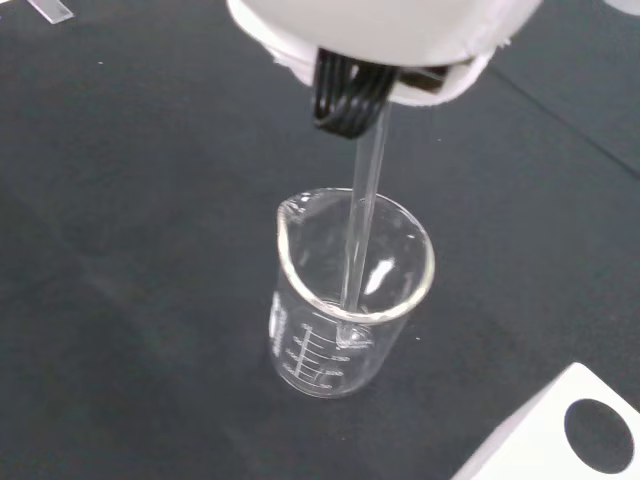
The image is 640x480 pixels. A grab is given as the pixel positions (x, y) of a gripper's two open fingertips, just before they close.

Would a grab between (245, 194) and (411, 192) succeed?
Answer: No

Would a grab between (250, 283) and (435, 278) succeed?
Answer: Yes

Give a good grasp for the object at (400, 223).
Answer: [[251, 249], [433, 310]]

